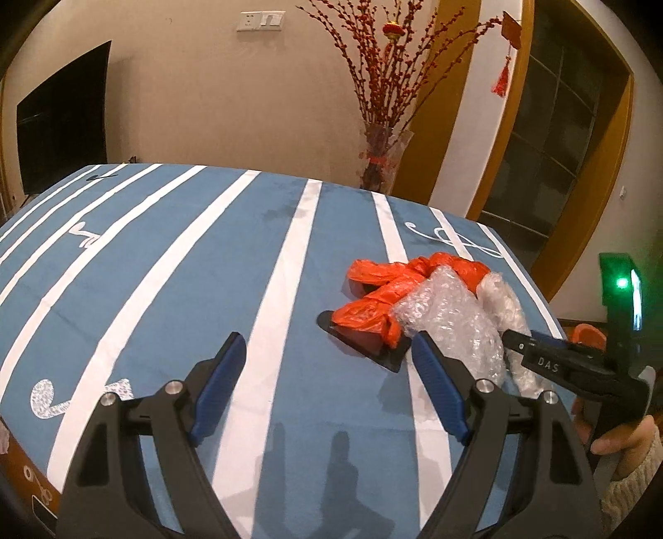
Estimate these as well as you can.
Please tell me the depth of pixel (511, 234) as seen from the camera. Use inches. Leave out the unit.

53.2

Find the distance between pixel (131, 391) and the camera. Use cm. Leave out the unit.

12.9

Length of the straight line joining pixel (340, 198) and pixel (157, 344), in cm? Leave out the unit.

38.1

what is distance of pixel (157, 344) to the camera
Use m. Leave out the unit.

0.166

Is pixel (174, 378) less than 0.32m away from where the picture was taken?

Yes.

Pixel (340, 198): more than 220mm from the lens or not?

Yes.

